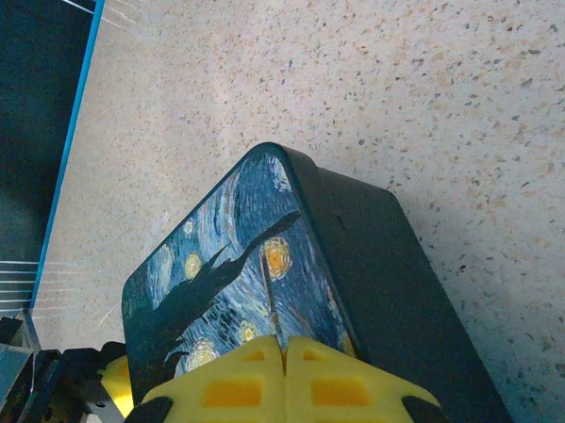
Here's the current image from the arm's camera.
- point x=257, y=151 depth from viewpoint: 12 cm
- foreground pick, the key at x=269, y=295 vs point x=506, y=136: the key at x=269, y=295
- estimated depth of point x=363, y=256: 11 cm
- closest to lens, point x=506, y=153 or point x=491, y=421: point x=491, y=421
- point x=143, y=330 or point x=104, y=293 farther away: point x=104, y=293
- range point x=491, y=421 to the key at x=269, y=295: 8 cm
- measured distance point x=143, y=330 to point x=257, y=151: 10 cm
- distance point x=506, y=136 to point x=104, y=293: 40 cm
